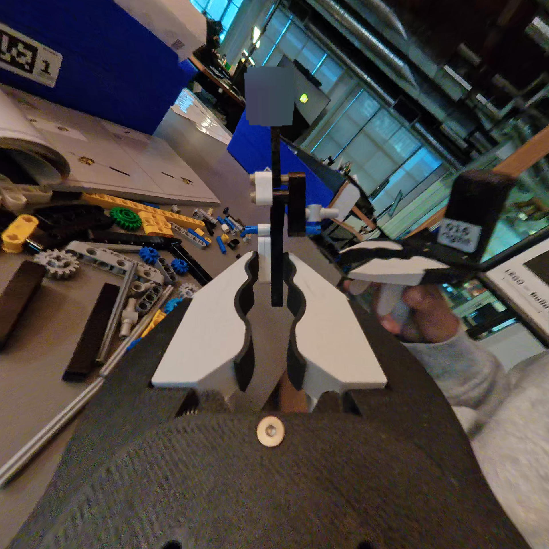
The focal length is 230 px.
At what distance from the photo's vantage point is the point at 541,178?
287.9 cm

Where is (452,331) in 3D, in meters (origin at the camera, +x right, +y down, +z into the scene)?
(0.190, 0.060, 0.245)

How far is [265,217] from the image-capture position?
424 millimetres

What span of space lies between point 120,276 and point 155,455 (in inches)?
5.16

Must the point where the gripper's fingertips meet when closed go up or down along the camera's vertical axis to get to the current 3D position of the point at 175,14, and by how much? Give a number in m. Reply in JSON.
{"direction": "up", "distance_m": 0.232}

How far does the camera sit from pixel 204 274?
19.2 centimetres

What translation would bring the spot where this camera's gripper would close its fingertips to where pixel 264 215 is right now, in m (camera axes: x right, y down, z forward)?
(-0.019, -0.093, 0.267)

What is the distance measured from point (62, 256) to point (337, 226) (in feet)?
8.319

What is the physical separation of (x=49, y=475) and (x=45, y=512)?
0.059 metres

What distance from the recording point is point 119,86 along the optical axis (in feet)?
0.787

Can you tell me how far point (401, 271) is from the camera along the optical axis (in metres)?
0.192

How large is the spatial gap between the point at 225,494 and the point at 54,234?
0.157m

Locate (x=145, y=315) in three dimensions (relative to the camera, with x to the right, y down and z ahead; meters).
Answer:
(-0.077, 0.025, 0.137)

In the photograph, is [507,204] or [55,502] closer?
[55,502]

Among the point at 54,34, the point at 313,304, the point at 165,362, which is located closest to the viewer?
the point at 165,362

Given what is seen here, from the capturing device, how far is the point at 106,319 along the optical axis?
0.391 ft

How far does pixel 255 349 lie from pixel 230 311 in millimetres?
109

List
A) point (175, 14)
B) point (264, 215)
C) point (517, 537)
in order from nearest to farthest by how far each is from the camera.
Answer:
1. point (517, 537)
2. point (175, 14)
3. point (264, 215)

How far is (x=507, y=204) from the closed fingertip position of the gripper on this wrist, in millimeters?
5752

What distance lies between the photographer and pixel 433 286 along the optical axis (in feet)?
0.819

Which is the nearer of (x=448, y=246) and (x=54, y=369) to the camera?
(x=54, y=369)

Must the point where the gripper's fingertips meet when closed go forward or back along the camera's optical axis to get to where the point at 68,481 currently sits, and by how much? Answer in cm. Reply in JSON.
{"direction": "back", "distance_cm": 10.7}

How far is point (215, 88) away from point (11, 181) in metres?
2.606

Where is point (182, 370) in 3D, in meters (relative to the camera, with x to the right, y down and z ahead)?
(-0.027, 0.028, 0.067)

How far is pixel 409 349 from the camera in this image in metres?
0.267

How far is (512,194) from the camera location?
3.857 metres

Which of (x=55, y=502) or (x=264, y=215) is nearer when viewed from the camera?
(x=55, y=502)
